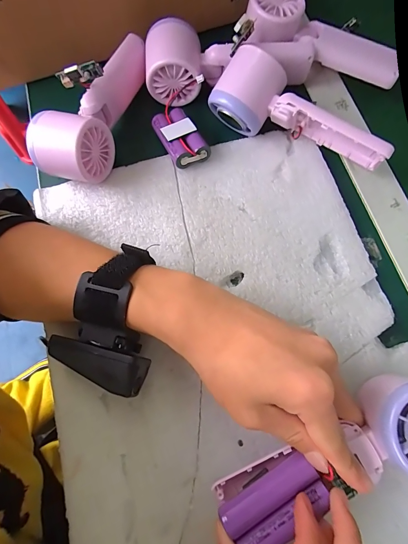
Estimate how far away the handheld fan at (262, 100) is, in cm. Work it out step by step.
Edges: (228, 62), (373, 170)
True size ≈ 16.5 cm
Size in pixels = √((373 - 228)² + (170 - 62)²) = 181 px
Focal length ≈ 300 px
Depth = focal length · true size / size in pixels = 300 · 16.5 / 181 = 27.3 cm
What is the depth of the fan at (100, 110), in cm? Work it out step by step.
Edges: (129, 33), (75, 181)
True size ≈ 15.2 cm
Size in pixels = √((129 - 75)² + (181 - 33)²) = 158 px
Depth = focal length · true size / size in pixels = 300 · 15.2 / 158 = 28.9 cm
